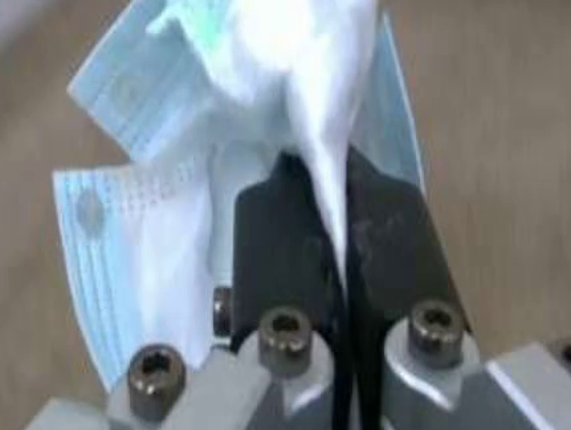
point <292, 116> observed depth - 4.6 inches
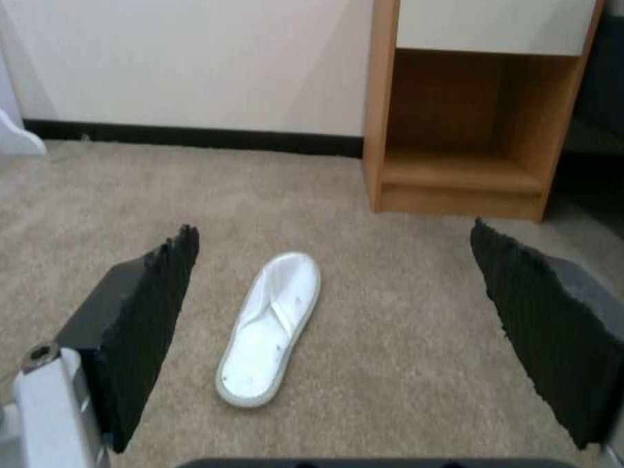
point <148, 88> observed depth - 41.4 inches
